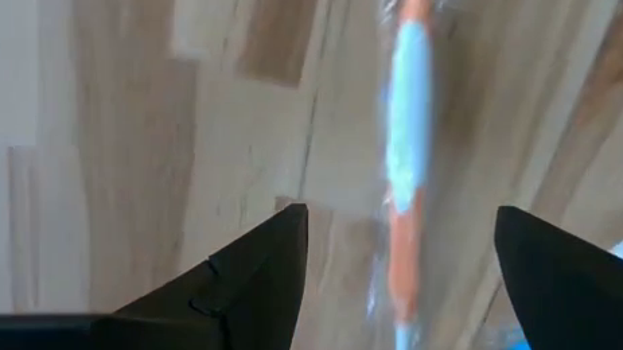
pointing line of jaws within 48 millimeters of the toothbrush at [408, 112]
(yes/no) yes
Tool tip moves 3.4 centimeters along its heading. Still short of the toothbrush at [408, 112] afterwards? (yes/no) yes
